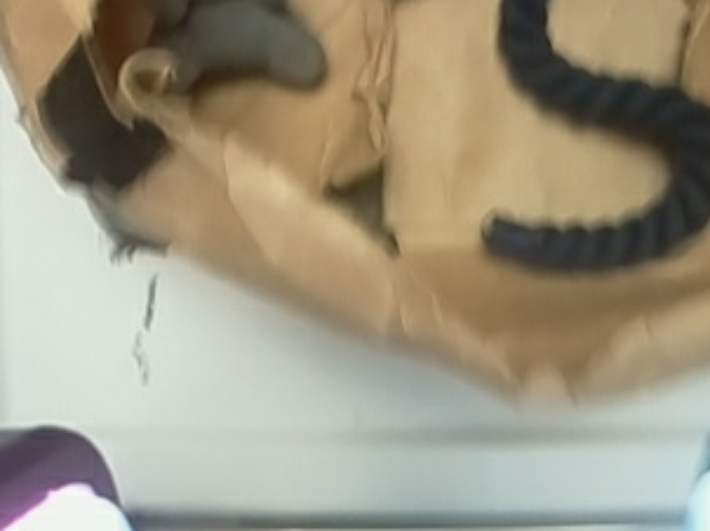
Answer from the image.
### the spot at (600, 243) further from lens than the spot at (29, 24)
yes

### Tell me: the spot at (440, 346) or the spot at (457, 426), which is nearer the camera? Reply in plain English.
The spot at (440, 346) is closer to the camera.

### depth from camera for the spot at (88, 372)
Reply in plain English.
Looks like 275 millimeters.

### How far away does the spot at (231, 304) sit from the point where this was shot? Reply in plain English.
Approximately 269 millimeters.

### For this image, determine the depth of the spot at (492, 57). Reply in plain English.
Depth: 258 millimeters.

